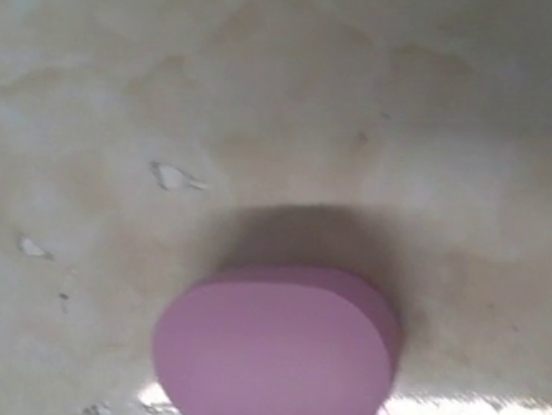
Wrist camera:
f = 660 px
How much distance separates the camera from the spot at 97,245 in inches? Don't use digits.
Answer:
Seven inches.
Range to the spot at 213,295 in inches? Don't use digits.
Answer:
Six inches.
please estimate depth for the spot at 437,211
Answer in inches. Don't use digits.
Answer:
Six inches.
Give an estimate of the distance between the spot at 72,241 and the spot at 437,211. Answer in inches. Don't use digits.
Answer:
Four inches.
which is deeper the spot at 126,179 or the spot at 524,307
Answer:
The spot at 126,179.
Check whether the distance from the camera to the spot at 477,280 is below 10 inches.
Answer:
Yes.
